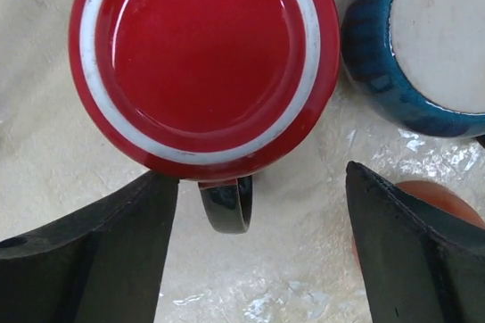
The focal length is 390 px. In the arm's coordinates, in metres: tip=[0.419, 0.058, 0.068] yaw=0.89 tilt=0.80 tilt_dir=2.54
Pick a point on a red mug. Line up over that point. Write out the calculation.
Red mug: at (203, 39)
Going straight down, the gripper lands at: (267, 173)
Offset right in the picture ≈ -0.013 m
Offset up in the picture ≈ 0.051 m
Picture right, in the arm's axes = (cos(yaw), sin(yaw)) = (cos(0.89), sin(0.89)) = (0.629, 0.777)
Picture up, in the arm's axes = (-sin(yaw), cos(yaw)) = (-0.777, 0.629)
Move = offset right * picture right + offset up * picture up = -0.013 * (0.629, 0.777) + 0.051 * (-0.777, 0.629) = (-0.048, 0.022) m
New position = tip + move = (0.419, 0.058) + (-0.048, 0.022) = (0.371, 0.080) m
Distance to move = sqrt((-0.048)^2 + 0.022^2) = 0.053 m
Lined up before moving (within 0.02 m)? 0.053 >= 0.02, so no
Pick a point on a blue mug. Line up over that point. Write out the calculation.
Blue mug: at (468, 21)
Going straight down, the gripper lands at: (267, 173)
Offset right in the picture ≈ 0.071 m
Offset up in the picture ≈ 0.060 m
Picture right, in the arm's axes = (cos(yaw), sin(yaw)) = (cos(0.89), sin(0.89)) = (0.629, 0.777)
Picture up, in the arm's axes = (-sin(yaw), cos(yaw)) = (-0.777, 0.629)
Move = offset right * picture right + offset up * picture up = 0.071 * (0.629, 0.777) + 0.060 * (-0.777, 0.629) = (-0.002, 0.093) m
New position = tip + move = (0.419, 0.058) + (-0.002, 0.093) = (0.417, 0.151) m
Distance to move = sqrt((-0.002)^2 + 0.093^2) = 0.093 m
Lined up before moving (within 0.02 m)? 0.093 >= 0.02, so no
